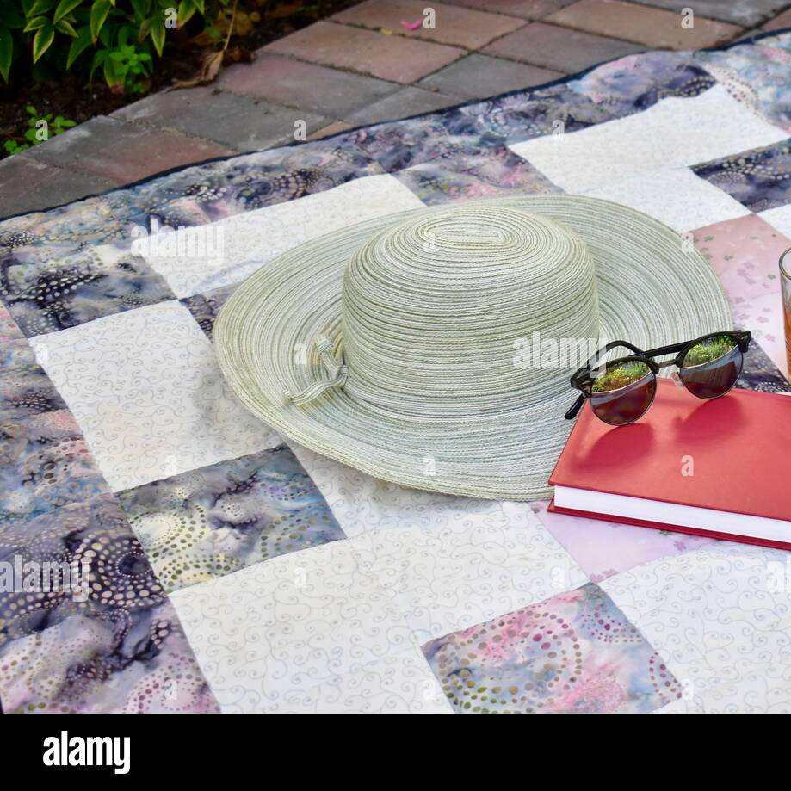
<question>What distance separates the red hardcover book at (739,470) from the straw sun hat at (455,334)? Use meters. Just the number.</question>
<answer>0.21</answer>
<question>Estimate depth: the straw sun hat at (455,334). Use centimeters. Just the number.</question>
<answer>117</answer>
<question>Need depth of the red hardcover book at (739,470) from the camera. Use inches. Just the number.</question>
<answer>45</answer>
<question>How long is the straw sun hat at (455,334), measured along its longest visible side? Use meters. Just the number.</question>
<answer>0.35</answer>
